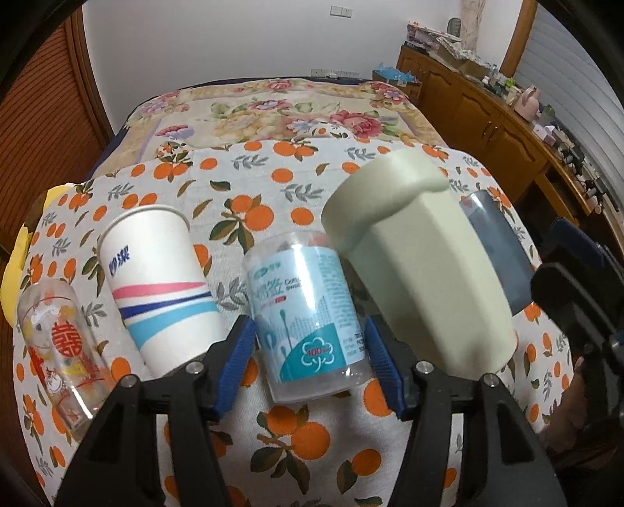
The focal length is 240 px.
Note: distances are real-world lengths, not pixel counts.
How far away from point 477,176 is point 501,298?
27.3cm

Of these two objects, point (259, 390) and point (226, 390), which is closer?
point (226, 390)

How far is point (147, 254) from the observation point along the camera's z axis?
0.10 meters

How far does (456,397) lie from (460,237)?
80 millimetres

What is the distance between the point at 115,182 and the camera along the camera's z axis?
20.0 centimetres

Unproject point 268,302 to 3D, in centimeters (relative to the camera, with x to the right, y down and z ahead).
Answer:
(-1.9, 2.0, 10.9)

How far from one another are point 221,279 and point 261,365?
0.07 meters

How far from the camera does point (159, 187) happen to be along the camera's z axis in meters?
0.20

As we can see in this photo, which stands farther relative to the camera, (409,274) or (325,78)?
(325,78)

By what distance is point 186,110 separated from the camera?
739mm

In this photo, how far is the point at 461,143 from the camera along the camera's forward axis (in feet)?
3.95

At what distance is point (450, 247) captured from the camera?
104 mm

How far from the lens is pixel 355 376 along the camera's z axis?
0.10 m

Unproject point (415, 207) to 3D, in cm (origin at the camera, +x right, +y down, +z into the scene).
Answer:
(5.2, -2.5, 10.8)

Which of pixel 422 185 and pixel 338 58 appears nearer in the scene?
pixel 422 185

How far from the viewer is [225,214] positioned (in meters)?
0.19

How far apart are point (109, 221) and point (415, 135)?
1001mm

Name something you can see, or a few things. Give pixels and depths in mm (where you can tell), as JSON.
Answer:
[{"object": "orange-print cloth", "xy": [296, 441], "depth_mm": 118}, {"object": "pale green cup", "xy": [421, 265], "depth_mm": 106}, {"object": "clear cotton-swab container", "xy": [308, 316]}]
